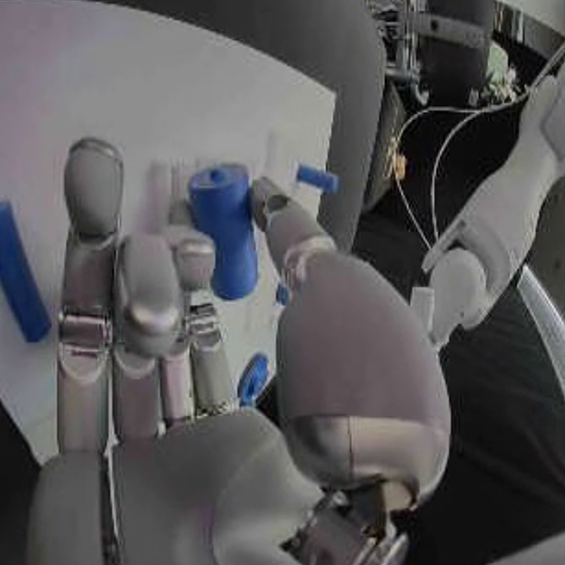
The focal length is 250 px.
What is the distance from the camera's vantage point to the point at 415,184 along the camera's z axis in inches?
94.24

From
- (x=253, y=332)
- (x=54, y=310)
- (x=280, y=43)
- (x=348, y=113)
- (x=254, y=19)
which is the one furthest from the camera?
(x=348, y=113)

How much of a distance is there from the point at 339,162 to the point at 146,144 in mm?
342

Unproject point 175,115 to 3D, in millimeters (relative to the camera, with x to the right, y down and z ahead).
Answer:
(-57, -75, 116)

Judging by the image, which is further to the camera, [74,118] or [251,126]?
[251,126]

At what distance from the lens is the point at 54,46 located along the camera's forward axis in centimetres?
5.1

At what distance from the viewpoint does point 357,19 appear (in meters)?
0.293

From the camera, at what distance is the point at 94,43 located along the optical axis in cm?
6.5

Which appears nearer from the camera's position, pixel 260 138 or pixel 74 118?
pixel 74 118

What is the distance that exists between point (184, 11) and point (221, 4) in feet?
0.102

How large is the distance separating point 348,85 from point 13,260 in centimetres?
41.8

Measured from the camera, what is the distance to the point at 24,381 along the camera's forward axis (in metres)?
0.079

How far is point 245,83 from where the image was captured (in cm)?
15.3

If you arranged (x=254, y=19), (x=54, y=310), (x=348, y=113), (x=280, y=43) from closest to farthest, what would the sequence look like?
(x=54, y=310)
(x=254, y=19)
(x=280, y=43)
(x=348, y=113)

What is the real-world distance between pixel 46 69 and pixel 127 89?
40mm

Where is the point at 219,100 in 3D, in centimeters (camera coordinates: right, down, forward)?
(-3.7, -9.4, 13.9)

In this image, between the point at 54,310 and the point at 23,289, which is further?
the point at 54,310

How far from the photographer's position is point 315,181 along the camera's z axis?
0.805ft

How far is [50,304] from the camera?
8.6cm

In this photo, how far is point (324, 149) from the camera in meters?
0.307

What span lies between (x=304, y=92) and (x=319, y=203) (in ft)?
0.462

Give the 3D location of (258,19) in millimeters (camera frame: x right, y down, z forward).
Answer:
(-11, -156, 143)

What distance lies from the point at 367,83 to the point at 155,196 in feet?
1.512
